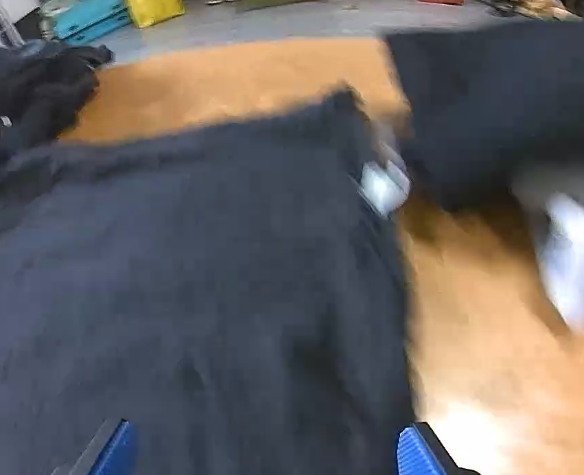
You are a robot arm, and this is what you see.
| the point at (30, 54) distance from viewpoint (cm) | 38.1 |
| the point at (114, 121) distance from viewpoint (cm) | 39.2 |
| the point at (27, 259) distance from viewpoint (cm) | 26.6 |
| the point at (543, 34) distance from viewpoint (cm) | 20.5 |
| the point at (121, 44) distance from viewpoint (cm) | 185.3 |
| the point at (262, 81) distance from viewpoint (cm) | 38.9 |
